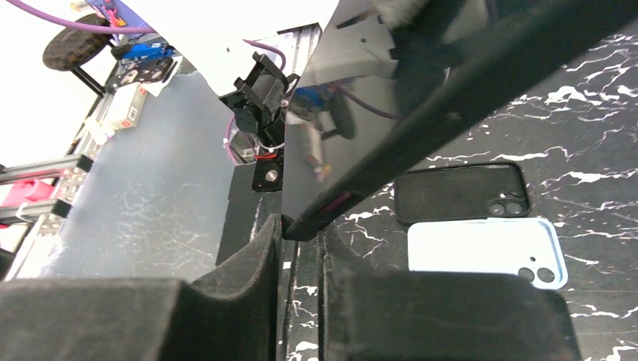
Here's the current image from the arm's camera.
Query: Check the length of the empty black case near (459, 192). Reply in plain English.
Result: Approximately 15.3 cm.
Query: Please give distance of the empty black case near (459, 192) from the light blue case near (481, 252). Reply in plain English.
Result: Looks like 7.9 cm.
